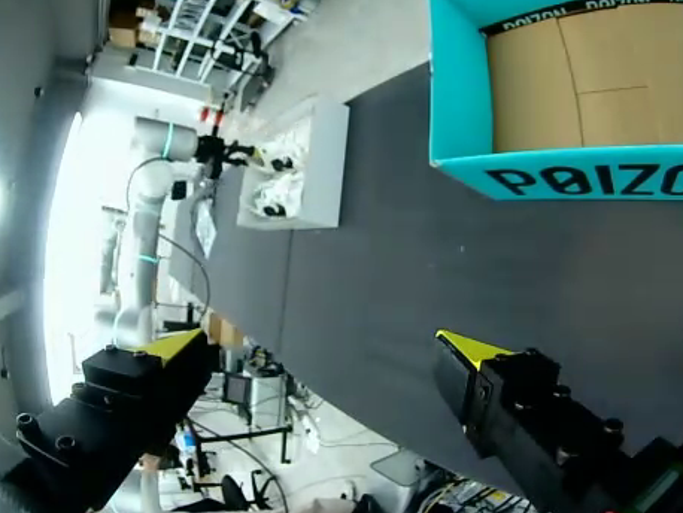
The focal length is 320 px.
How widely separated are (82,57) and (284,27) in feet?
11.154

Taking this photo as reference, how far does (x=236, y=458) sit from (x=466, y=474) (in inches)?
138.91

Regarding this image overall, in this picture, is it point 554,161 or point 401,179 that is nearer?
point 554,161

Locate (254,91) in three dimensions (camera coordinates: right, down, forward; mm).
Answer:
(-1066, -2018, 3409)

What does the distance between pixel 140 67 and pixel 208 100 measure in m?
1.351

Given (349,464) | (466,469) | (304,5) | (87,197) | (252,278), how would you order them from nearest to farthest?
(466,469) < (252,278) < (349,464) < (304,5) < (87,197)

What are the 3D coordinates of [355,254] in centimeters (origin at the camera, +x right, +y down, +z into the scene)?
(2.8, -0.5, 63.6)

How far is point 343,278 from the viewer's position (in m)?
0.656

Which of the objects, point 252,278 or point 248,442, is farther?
point 248,442

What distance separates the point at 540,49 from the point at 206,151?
2.575 feet

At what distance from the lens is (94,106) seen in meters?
3.406

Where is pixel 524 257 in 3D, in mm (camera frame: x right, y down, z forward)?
(239, 6, 365)

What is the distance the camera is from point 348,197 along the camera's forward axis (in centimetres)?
66.9

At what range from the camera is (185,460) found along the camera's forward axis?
1.650 metres

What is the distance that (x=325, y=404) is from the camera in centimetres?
188.4

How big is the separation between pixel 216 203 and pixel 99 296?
32.18 inches

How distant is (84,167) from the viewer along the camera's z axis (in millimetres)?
3438

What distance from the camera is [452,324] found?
1.457 feet

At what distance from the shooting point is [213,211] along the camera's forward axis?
5.027 ft

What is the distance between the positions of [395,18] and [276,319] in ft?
6.700

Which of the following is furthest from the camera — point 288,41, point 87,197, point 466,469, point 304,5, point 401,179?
point 87,197

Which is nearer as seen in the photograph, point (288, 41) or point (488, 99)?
point (488, 99)

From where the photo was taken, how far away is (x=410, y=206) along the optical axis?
0.531 m
